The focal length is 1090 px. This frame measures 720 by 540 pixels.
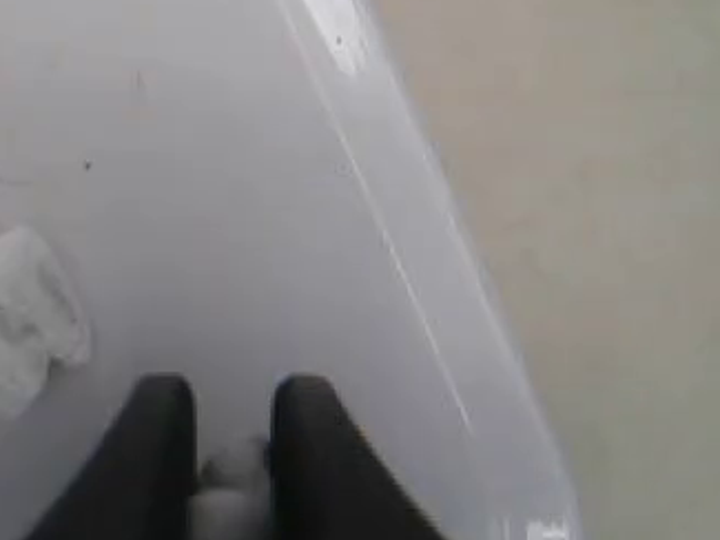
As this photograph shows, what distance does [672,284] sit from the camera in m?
0.352

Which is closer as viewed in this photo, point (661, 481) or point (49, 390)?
point (49, 390)

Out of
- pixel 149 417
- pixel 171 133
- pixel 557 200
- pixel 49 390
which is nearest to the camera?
pixel 149 417

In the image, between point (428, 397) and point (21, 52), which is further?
point (428, 397)

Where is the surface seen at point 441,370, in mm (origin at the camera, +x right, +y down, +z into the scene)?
(18, 22, 254)

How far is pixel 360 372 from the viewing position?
234mm

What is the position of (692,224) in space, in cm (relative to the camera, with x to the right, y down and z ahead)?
(10.5, -1.5, 36.7)

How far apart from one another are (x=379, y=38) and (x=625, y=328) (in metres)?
0.125

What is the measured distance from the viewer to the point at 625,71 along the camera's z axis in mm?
347

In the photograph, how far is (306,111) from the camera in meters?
0.232

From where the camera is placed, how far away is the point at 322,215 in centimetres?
23.2

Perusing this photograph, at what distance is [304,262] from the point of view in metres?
0.226

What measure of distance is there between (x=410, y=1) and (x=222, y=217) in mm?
91

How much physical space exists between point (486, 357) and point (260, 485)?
0.159 meters

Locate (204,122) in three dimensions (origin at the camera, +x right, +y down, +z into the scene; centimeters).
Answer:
(-3.0, -2.9, 20.9)

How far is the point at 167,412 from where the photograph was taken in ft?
0.347

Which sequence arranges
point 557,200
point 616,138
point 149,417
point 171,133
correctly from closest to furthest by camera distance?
1. point 149,417
2. point 171,133
3. point 557,200
4. point 616,138

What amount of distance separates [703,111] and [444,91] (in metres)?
0.146

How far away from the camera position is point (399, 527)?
0.089 meters

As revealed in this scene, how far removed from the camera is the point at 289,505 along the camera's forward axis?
10.0 cm

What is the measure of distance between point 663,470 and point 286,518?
250 millimetres

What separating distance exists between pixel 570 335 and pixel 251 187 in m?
0.121

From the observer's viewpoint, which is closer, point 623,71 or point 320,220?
point 320,220
